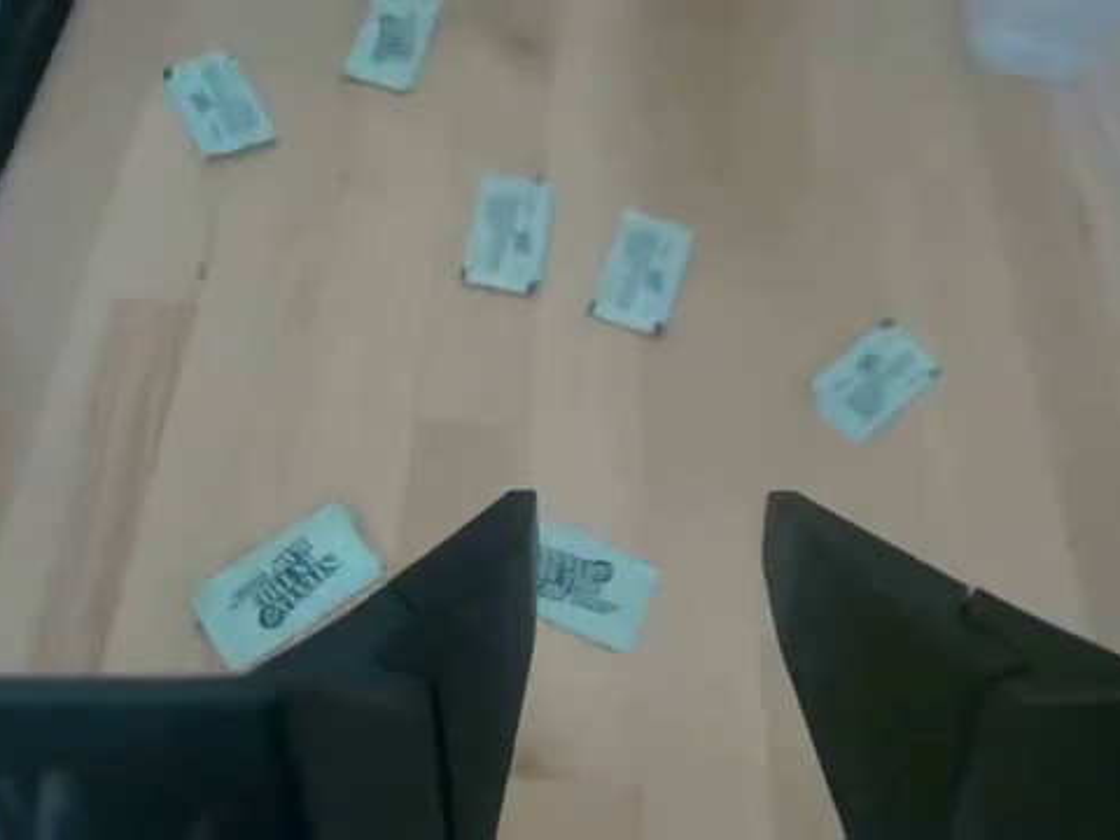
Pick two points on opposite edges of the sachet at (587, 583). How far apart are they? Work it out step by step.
Real size ≈ 3.5 cm
Opposite edges: (567, 628), (606, 544)
Size in pixels = √((606 − 567)² + (628 − 544)²) = 93 px
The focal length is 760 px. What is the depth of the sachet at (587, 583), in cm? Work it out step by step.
Distance from the camera = focal length × real size ÷ size in pixels = 760 × 3.5 ÷ 93 = 28.6 cm
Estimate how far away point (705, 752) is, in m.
0.268
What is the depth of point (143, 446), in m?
0.285
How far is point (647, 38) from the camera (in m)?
0.409
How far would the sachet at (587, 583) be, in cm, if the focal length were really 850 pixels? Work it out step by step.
Distance from the camera = focal length × real size ÷ size in pixels = 850 × 3.5 ÷ 93 = 32.0 cm
